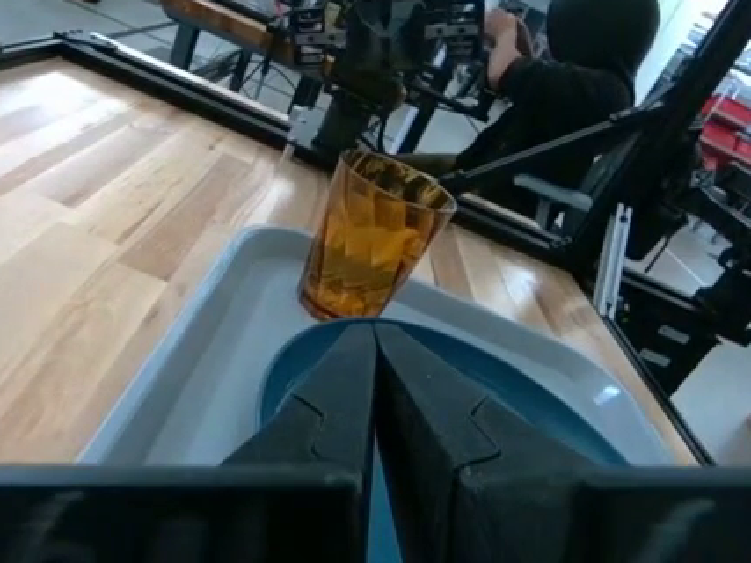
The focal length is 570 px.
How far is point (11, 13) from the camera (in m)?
3.696
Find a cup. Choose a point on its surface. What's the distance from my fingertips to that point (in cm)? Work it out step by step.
Where the fingertips would meet: at (378, 352), depth ≈ 11.0 cm
Cup: at (389, 206), depth ≈ 39.9 cm
Ahead = object depth - fingertip depth = 39.9 - 11.0 = 28.9 cm
Right of the fingertips ≈ 3.4 cm
Down from the fingertips ≈ -5.1 cm
Total distance = sqrt(ahead^2 + right^2 + down^2) = sqrt(28.9^2 + 3.4^2 + (-5.1)^2) = 29.5 cm
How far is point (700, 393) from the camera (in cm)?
284.7
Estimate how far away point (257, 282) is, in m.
0.444
